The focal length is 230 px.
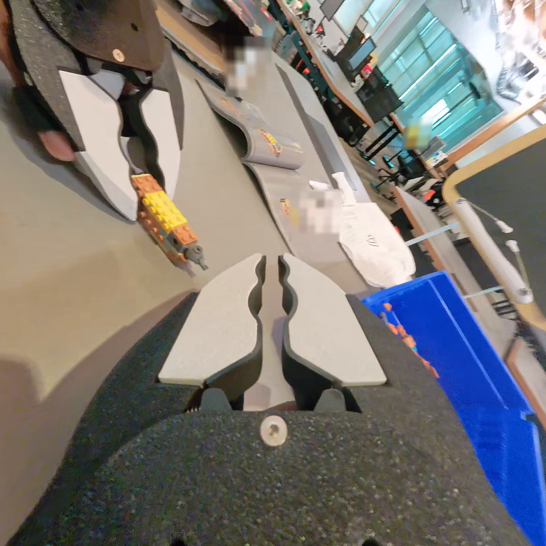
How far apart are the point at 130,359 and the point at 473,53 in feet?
24.380

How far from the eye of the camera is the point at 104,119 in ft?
0.494

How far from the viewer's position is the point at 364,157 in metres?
4.581

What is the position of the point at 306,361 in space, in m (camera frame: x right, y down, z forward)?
(0.010, 0.026, 0.069)

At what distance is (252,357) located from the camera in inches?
2.76

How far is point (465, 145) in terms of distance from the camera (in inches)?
192.48

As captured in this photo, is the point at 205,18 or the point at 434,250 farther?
the point at 434,250

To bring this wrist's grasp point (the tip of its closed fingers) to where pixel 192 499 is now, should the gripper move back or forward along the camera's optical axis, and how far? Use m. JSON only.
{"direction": "back", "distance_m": 0.104}

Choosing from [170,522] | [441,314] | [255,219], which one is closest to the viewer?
[170,522]

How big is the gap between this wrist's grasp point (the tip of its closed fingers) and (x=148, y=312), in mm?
104

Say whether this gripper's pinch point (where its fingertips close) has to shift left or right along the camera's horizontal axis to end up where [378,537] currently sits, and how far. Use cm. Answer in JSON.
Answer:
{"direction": "right", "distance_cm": 1.7}

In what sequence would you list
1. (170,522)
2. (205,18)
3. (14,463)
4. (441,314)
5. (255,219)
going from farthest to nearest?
(205,18) → (441,314) → (255,219) → (14,463) → (170,522)

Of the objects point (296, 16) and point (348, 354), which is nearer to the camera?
point (348, 354)

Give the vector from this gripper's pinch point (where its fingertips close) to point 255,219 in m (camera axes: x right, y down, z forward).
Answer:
(-0.022, -0.060, 0.155)

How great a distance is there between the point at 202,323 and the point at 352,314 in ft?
0.180

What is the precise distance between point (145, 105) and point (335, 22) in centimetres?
623.3

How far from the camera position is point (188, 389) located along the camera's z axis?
0.061 m

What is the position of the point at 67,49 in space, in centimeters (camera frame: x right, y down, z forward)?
(-11.6, -12.7, 13.0)

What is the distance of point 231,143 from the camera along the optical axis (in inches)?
13.54

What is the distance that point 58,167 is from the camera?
17.9 cm

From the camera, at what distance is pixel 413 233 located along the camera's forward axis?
1.659 metres

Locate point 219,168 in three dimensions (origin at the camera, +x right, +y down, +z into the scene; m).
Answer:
(-0.070, -0.137, 0.301)

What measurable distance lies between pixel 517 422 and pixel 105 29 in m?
0.548

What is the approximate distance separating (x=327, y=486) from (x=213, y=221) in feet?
0.795

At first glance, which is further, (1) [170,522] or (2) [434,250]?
(2) [434,250]

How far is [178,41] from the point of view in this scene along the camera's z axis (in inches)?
13.49

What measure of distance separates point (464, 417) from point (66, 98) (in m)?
0.538
